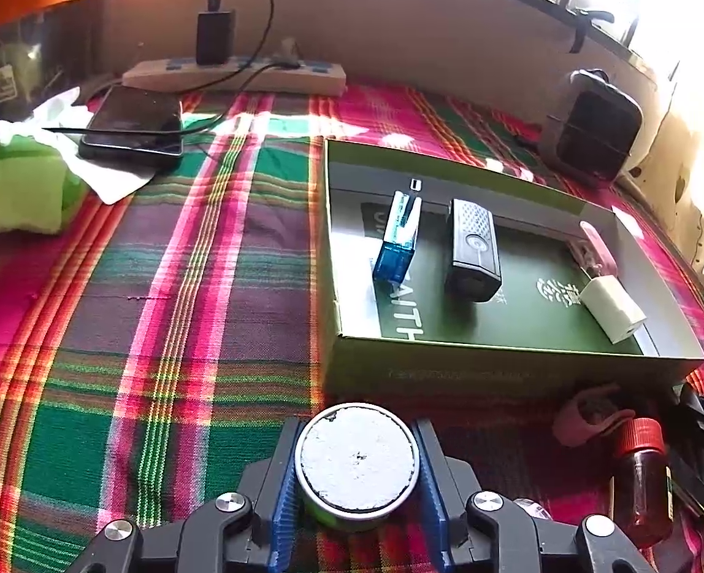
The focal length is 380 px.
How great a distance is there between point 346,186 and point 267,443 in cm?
16.7

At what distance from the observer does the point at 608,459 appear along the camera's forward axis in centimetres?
13.9

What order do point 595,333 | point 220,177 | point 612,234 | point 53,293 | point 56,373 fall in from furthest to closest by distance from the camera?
point 612,234, point 220,177, point 595,333, point 53,293, point 56,373

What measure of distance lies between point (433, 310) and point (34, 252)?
0.731ft

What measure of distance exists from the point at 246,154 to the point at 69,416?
0.656 ft

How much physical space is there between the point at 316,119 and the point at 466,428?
11.37 inches

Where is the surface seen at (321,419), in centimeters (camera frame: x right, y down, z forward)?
(-0.9, 3.7, 10.1)

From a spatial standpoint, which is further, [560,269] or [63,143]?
[560,269]

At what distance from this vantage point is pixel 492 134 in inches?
16.67

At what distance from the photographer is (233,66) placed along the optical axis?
1.192ft

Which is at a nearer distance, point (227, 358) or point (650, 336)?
point (227, 358)

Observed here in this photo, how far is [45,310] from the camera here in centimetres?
13.7

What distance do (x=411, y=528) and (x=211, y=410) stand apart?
83mm

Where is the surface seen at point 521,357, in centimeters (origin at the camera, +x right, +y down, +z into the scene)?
(6.3, 2.5, 12.9)

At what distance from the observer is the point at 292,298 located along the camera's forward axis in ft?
0.55

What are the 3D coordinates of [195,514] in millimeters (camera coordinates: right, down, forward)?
(-35, 48, 66)

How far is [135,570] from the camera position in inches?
1.95

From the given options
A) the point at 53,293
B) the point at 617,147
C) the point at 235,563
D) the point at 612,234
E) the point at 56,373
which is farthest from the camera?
the point at 617,147

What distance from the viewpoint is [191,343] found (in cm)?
14.3

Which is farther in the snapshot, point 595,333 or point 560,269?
point 560,269

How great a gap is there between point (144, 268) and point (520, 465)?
194 mm

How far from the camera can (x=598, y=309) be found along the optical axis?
20.2cm

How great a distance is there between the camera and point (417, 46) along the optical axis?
18.13 inches
